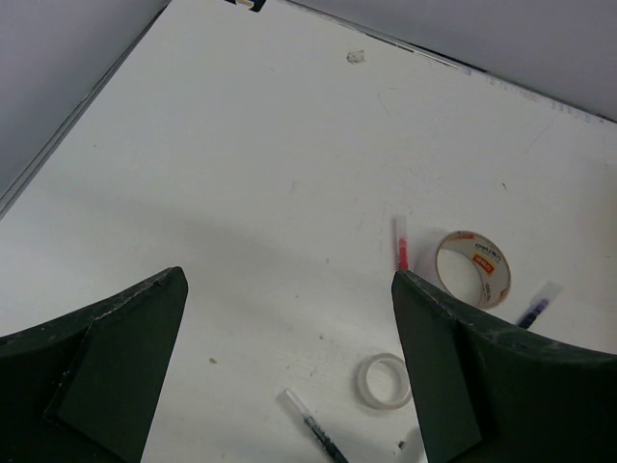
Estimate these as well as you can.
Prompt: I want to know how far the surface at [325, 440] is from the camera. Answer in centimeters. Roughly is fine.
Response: 34 cm

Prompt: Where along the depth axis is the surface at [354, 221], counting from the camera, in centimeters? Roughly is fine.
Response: 43 cm

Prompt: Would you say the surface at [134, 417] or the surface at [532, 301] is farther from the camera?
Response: The surface at [532, 301]

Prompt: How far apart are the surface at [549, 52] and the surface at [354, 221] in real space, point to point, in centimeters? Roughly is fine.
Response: 39 cm

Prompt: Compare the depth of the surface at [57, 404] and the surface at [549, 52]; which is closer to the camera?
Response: The surface at [57, 404]

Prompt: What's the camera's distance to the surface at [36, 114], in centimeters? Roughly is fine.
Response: 42 cm

